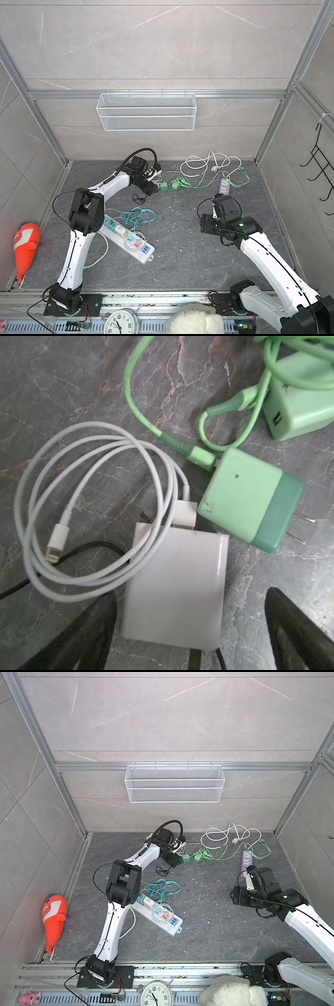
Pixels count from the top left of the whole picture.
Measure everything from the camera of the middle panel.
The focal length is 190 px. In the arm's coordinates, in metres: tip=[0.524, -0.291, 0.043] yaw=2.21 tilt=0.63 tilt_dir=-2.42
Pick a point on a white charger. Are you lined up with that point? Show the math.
White charger: pixel (172, 613)
Going straight down, the gripper lands at: (189, 602)
Offset right in the image ≈ -0.007 m
Offset up in the image ≈ -0.003 m
Image right, in the arm's axes = (cos(yaw), sin(yaw)) = (cos(2.21), sin(2.21)) = (-0.597, 0.803)
Image up, in the arm's axes = (-sin(yaw), cos(yaw)) = (-0.803, -0.597)
Move = offset right * image right + offset up * image up = -0.007 * (-0.597, 0.803) + (-0.003) * (-0.803, -0.597) = (0.007, -0.004) m
Goal = tip + move = (0.524, -0.291) + (0.007, -0.004) = (0.531, -0.295) m
Length of the move = sqrt(0.007^2 + (-0.004)^2) = 0.008 m
Lined up (within 0.02 m)? 0.008 < 0.02, so yes
